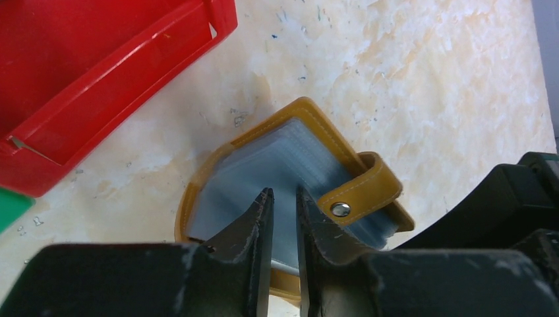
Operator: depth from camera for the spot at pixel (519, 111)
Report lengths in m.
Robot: About 0.373m from the camera.
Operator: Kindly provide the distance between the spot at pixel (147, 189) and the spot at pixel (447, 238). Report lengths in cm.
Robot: Around 15.0cm.
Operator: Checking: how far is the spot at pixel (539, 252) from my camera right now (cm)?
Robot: 8.0cm from the camera.
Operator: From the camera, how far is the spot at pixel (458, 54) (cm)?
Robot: Close to 30.0cm.
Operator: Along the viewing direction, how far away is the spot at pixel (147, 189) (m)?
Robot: The camera is 0.157m from the spot at pixel (147, 189).
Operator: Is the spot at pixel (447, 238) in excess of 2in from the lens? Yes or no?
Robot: Yes.
